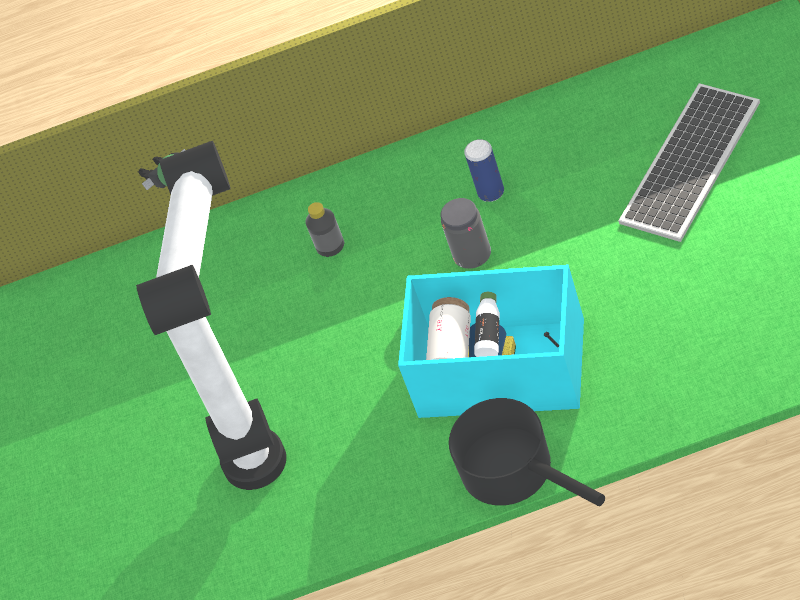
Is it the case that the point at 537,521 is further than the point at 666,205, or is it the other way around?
the point at 537,521

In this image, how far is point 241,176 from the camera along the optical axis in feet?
17.194

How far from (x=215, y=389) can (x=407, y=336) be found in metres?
0.383

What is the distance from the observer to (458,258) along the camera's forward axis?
5.033 meters

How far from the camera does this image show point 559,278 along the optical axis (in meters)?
4.815

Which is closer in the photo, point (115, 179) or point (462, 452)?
point (462, 452)

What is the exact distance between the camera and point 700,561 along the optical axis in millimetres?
5378

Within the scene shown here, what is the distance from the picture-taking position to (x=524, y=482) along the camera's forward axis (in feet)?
15.357

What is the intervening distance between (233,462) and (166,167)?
589 mm

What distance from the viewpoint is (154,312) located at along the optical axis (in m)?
4.414

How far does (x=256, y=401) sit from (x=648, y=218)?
83.2 cm

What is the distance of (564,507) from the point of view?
5526 millimetres

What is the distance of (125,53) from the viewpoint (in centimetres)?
659.4

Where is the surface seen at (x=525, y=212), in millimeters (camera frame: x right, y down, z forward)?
(242, -168, 5106)

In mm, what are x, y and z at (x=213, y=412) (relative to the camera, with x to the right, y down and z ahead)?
(-330, 199, 4698)

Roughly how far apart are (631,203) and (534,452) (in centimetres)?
56.9

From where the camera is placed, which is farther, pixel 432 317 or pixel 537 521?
pixel 537 521
